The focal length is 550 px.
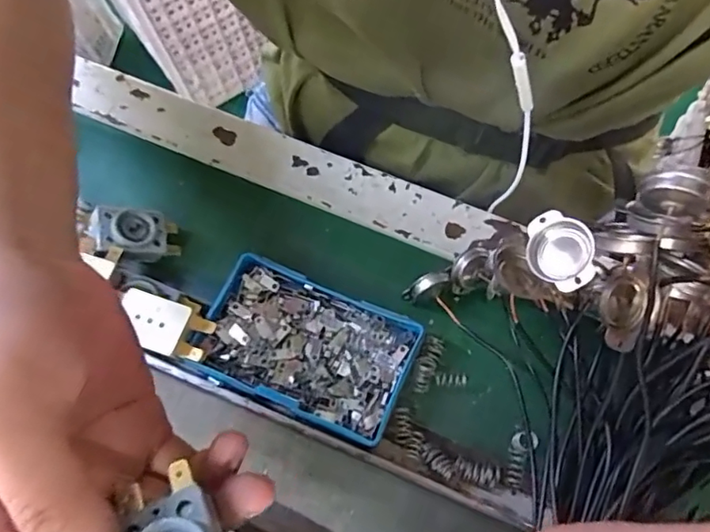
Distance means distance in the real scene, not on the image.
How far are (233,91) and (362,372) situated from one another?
40.68 inches

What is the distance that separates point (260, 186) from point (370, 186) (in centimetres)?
7.2

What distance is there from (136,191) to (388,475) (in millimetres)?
224

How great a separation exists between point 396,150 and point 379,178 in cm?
2.8

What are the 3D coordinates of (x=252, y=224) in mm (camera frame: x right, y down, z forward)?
(-64, -26, 352)

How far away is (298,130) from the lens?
429 millimetres

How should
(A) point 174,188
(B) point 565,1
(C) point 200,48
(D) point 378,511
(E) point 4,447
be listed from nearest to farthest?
(E) point 4,447 < (B) point 565,1 < (D) point 378,511 < (A) point 174,188 < (C) point 200,48

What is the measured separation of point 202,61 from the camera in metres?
1.084

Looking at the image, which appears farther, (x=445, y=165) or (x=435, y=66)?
(x=445, y=165)

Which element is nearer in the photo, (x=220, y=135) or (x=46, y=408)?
(x=46, y=408)

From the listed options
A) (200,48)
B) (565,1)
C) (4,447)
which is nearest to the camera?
(4,447)

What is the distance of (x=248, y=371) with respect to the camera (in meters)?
0.315

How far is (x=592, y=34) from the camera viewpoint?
22.7 cm

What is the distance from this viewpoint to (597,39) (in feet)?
0.750

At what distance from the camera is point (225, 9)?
103.1 cm

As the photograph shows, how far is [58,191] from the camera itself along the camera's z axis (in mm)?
231

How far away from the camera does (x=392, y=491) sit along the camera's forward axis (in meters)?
0.269

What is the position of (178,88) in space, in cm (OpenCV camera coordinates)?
(-33.8, -34.2, 109.4)

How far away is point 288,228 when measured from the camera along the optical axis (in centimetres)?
35.0

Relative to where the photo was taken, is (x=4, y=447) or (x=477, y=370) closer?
(x=4, y=447)

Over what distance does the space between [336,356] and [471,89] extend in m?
0.167

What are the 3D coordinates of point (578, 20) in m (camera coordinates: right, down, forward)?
(0.094, -0.104, 0.225)

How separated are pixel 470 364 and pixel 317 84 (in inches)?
8.89
